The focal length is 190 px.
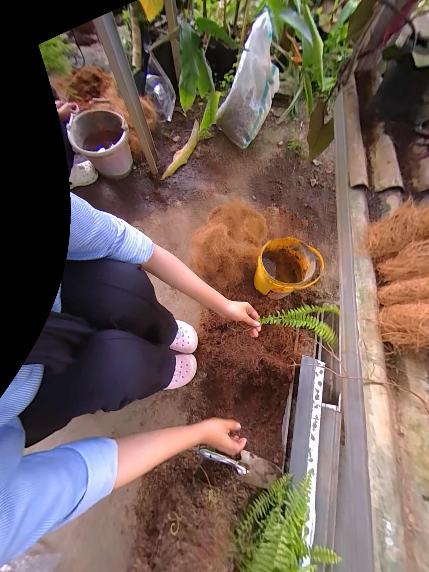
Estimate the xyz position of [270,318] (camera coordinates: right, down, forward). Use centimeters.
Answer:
(15.2, 8.9, 51.7)

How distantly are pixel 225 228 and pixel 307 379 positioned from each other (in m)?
0.579

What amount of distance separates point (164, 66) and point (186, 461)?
2.003m

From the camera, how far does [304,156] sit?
1.048m

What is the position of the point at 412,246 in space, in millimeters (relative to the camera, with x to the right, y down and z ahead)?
(357, -71, 342)

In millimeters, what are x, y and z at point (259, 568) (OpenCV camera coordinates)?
(96, 603, 405)

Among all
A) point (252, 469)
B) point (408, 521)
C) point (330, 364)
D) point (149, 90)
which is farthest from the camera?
point (149, 90)

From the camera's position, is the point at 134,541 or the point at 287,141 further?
the point at 287,141

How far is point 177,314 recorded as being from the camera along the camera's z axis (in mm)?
783

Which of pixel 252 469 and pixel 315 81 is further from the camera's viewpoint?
pixel 315 81

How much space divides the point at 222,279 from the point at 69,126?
3.377 feet

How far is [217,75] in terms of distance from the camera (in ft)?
3.777

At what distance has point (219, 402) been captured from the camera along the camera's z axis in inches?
25.94

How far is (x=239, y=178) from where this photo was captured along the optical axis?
103.2 centimetres

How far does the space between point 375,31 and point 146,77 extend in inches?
46.80

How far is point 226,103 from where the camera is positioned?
1.072m

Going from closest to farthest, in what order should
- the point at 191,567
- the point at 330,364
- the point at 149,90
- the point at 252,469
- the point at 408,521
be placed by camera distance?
the point at 408,521 < the point at 191,567 < the point at 252,469 < the point at 330,364 < the point at 149,90

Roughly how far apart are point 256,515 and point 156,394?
0.441 metres

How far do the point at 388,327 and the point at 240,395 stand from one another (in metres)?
0.514

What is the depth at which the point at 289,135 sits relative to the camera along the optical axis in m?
1.105

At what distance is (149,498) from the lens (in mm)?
597

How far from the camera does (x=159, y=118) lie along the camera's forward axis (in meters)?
1.211
